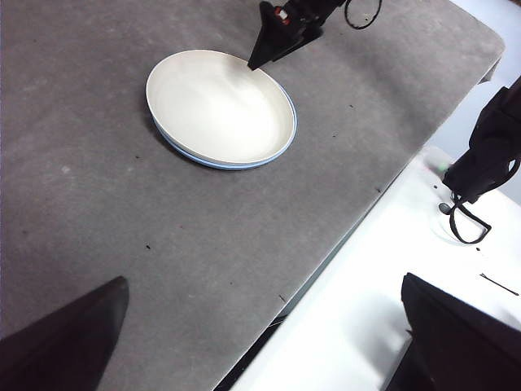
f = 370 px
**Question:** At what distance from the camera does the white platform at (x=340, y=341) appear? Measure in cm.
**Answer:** Around 40.3 centimetres

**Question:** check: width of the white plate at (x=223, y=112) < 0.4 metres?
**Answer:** Yes

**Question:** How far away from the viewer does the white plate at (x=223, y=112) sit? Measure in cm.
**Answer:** Around 52.7 centimetres

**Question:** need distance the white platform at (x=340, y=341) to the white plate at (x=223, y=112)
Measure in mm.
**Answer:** Around 336 millimetres

